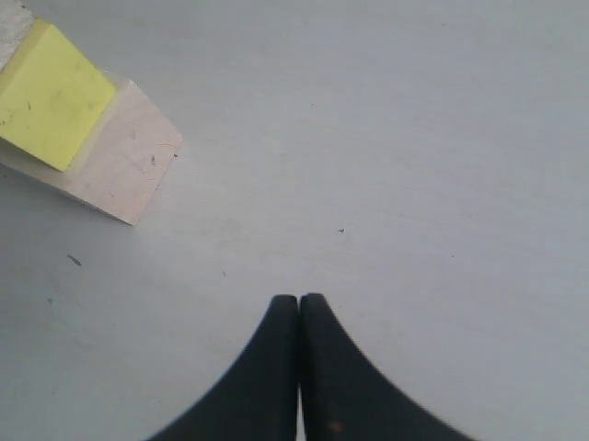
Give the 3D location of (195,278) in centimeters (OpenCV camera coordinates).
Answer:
(-6.8, 5.4, 31.6)

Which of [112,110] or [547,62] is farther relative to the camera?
[547,62]

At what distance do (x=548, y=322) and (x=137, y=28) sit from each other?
1.256 ft

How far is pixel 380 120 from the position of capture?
329mm

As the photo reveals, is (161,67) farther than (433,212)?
Yes

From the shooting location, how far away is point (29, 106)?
0.759 feet

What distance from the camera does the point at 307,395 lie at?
0.301 ft

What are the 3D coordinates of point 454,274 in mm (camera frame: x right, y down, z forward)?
(101, 45, 286)

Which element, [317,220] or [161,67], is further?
[161,67]

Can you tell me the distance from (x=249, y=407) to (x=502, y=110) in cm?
30.4

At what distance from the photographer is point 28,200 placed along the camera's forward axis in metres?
0.362

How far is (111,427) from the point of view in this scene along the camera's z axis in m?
0.295

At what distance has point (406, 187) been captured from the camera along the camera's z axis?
0.310 metres

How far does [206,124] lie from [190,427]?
0.311 m

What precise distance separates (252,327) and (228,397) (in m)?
0.234

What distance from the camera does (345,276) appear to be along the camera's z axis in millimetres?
298

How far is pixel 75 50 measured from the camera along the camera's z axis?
0.798 ft

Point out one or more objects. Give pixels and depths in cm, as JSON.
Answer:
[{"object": "yellow cube", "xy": [50, 92], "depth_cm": 23.9}, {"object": "large cube", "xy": [124, 170], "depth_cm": 30.4}]
